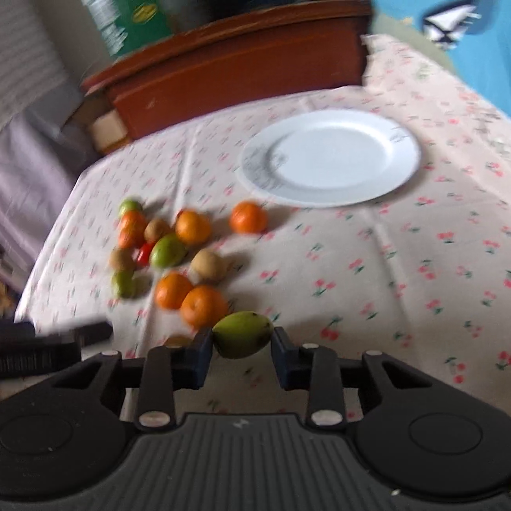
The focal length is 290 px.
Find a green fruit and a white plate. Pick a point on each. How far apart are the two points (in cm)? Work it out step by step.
Green fruit: pixel (242, 334), depth ≈ 13.5 cm
White plate: pixel (331, 157), depth ≈ 30.1 cm
Difference across the image ≈ 18.3 cm
Depth difference = 30.1 − 13.5 = 16.6 cm
Total distance = √(difference across the image² + depth difference²) = √(18.3² + 16.6²) = 24.7 cm
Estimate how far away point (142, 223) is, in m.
0.307
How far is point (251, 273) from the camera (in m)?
0.236
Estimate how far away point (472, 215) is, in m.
0.198
